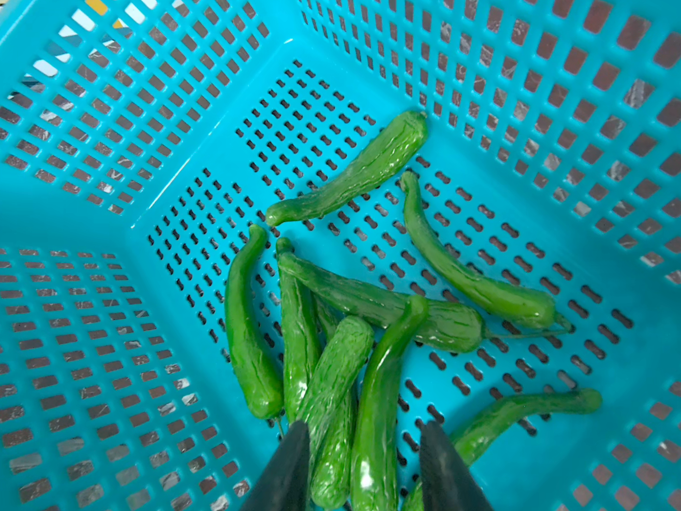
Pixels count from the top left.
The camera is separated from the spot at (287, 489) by 7.1 cm.
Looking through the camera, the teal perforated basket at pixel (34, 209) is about 21.3 cm away.
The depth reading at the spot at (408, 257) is 18.3 cm.
